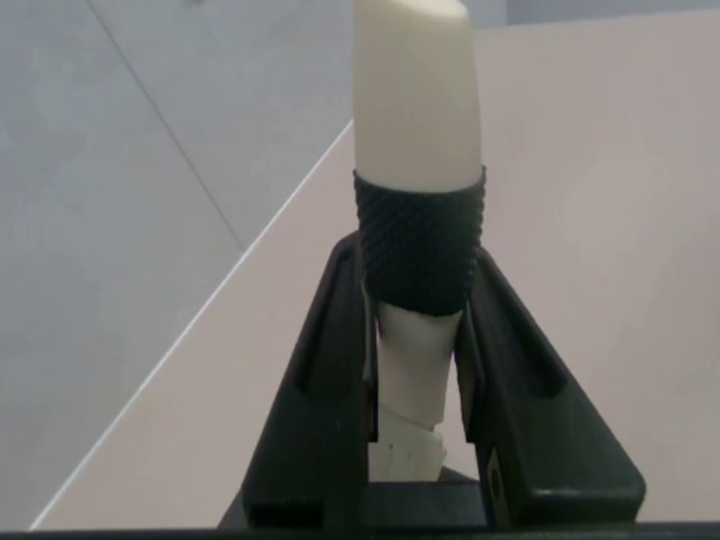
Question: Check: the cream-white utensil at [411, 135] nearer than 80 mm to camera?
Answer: Yes.

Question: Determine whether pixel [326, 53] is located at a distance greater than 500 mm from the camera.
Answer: Yes.

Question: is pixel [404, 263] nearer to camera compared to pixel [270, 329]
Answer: Yes.

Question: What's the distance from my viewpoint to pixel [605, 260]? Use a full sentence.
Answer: Relative to the camera, pixel [605, 260] sits at a depth of 438 mm.

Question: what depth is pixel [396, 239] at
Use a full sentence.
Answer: In camera coordinates, pixel [396, 239] has a depth of 75 mm.

